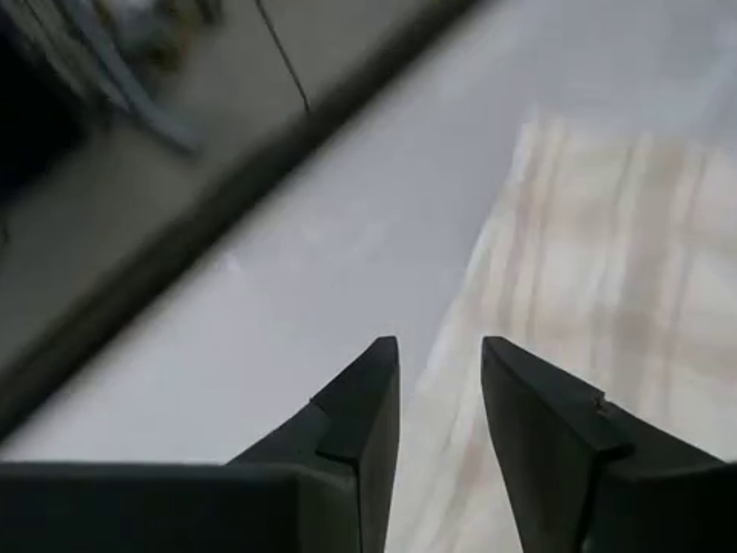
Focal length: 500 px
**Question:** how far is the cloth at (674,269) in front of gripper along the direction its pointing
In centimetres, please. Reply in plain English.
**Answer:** The forward offset of the cloth at (674,269) from the gripper's fingertips along the approach axis is 15.1 cm.

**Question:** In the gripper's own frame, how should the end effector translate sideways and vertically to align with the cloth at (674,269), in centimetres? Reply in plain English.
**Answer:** To center the cloth at (674,269) on the tool axis, the gripper moves 13.7 cm to the right and 2.7 cm down.

